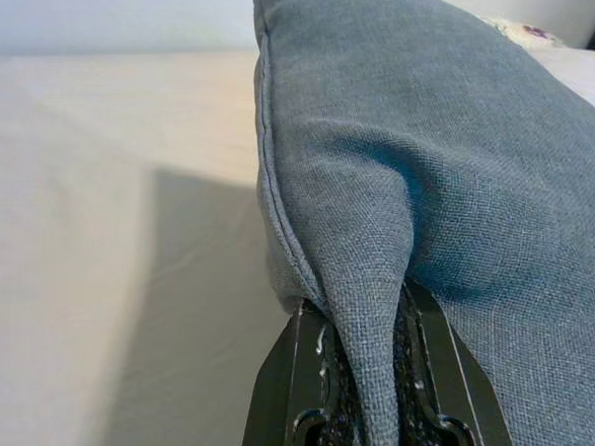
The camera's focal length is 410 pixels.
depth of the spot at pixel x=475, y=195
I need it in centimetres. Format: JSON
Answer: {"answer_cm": 10.1}
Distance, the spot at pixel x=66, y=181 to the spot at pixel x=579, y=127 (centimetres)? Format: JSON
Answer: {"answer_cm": 46.8}
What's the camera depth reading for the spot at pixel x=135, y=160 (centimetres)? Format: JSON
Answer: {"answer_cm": 50.0}
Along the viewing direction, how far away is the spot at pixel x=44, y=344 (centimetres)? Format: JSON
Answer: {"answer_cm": 30.2}
